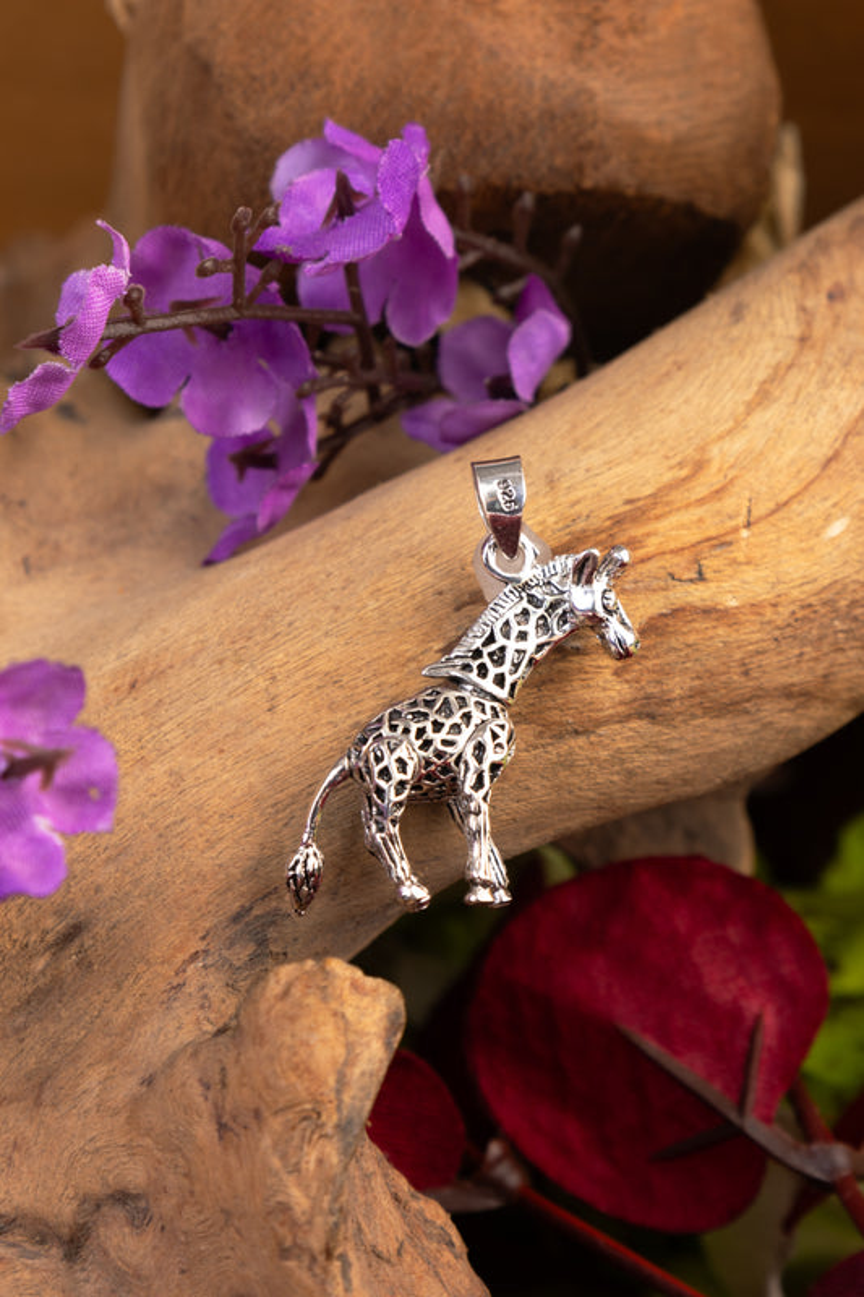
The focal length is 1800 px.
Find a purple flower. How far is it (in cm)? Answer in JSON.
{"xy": [367, 231], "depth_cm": 12.6}
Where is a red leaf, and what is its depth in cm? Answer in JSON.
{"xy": [663, 994], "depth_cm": 13.4}
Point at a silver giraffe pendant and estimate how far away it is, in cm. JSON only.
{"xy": [472, 697], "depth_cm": 12.0}
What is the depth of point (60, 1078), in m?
0.117
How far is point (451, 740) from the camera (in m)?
0.117
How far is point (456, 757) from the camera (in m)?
0.117
